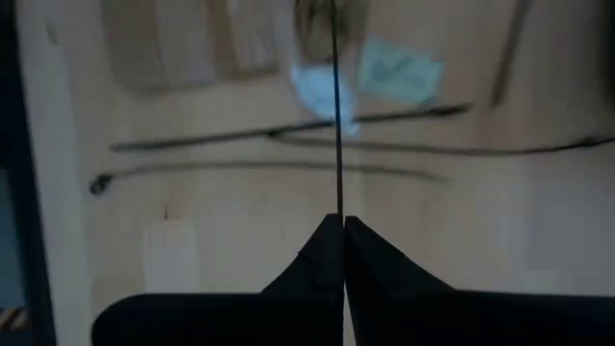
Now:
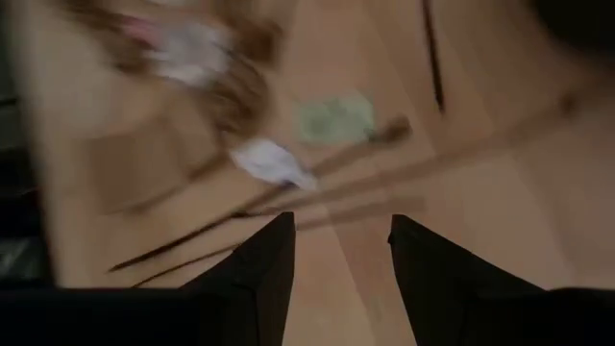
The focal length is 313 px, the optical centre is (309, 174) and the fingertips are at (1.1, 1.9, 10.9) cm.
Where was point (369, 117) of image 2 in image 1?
[432, 87]
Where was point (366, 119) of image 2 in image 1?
[429, 87]
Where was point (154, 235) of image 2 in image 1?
[171, 126]
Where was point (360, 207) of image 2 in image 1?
[391, 164]
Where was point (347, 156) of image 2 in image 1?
[397, 115]
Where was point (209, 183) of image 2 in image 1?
[244, 88]
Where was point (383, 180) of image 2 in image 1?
[420, 148]
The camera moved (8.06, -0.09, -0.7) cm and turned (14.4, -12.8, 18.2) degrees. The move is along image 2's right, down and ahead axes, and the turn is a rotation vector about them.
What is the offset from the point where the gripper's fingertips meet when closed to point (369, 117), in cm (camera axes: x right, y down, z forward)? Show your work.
Match in image 1: (432, 87)
Lens distortion: small
With the camera's turn undone = (432, 87) rotated by (-14.4, 12.8, -18.2) degrees = (487, 115)
Parallax in x = 487 - 369 = 118 px
Pixels from centre = 487 - 309 = 178 px
Depth = (focal length × move right - pixels from centre × move ahead) / parallax = (313 × 8.06 - 178 × (-0.7)) / 118 = (2522.78 - (-124.6)) / 118 = 2647.38 / 118 = 22.4 cm
Right of the camera = (x - centre x) × depth / focal length = (369 - 309) × 22.4 / 313 = 4.3 cm
Down from the camera = (y - centre y) × depth / focal length = (117 - 174) × 22.4 / 313 = -4.1 cm
Offset = (right, down, depth) - fingertips = (4.3, -4.1, 22.4) - (1.1, 1.9, 10.9) = (3.2, -6.0, 11.5) cm
If I closed now, would that point be between the fingertips? no
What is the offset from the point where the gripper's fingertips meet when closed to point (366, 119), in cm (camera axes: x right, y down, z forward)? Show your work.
Match in image 1: (429, 87)
Lens distortion: small
With the camera's turn undone = (429, 87) rotated by (-14.4, 12.8, -18.2) degrees = (484, 116)
Parallax in x = 484 - 366 = 118 px
Pixels from centre = 484 - 309 = 175 px
Depth = (focal length × move right - pixels from centre × move ahead) / parallax = (313 × 8.06 - 175 × (-0.7)) / 118 = (2522.78 - (-122.5)) / 118 = 2645.28 / 118 = 22.4 cm
Right of the camera = (x - centre x) × depth / focal length = (366 - 309) × 22.4 / 313 = 4.1 cm
Down from the camera = (y - centre y) × depth / focal length = (119 - 174) × 22.4 / 313 = -3.9 cm
Offset = (right, down, depth) - fingertips = (4.1, -3.9, 22.4) - (1.1, 1.9, 10.9) = (3.0, -5.8, 11.5) cm
If I closed now, would that point be between the fingertips? no
